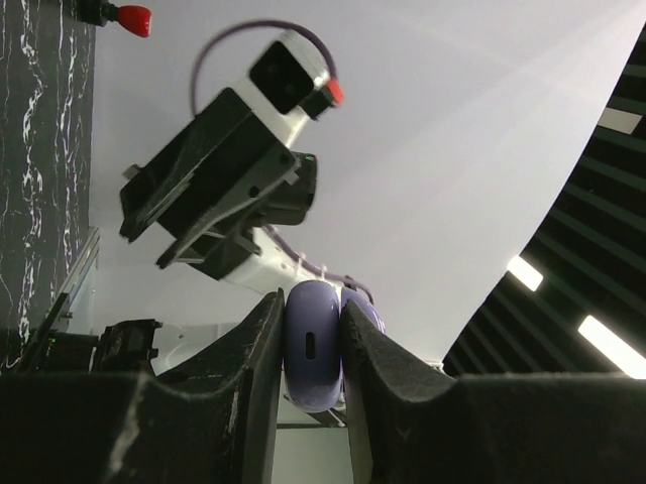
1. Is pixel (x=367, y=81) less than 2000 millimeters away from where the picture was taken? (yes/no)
Yes
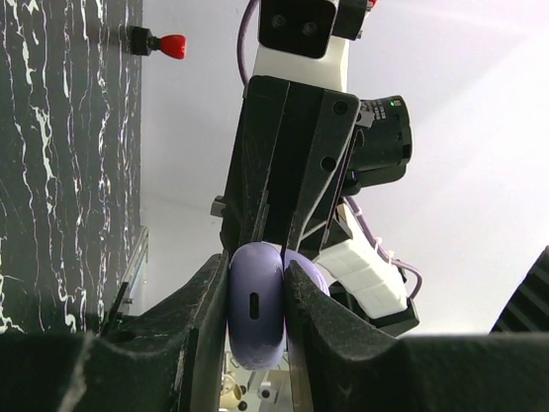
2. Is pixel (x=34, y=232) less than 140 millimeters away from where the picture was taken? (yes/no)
No
